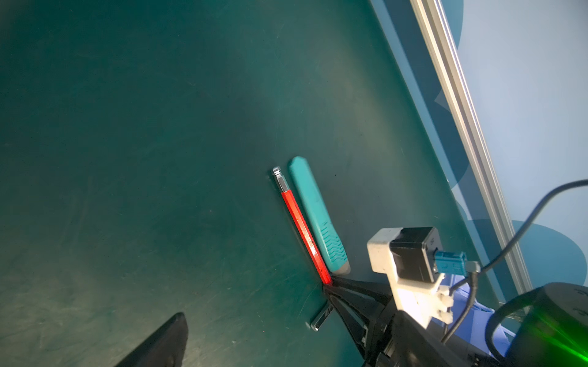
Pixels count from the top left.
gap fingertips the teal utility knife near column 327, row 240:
0.153 m
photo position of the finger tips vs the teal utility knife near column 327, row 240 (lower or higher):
lower
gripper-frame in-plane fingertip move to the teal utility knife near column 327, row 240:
right 0.047 m, down 0.061 m
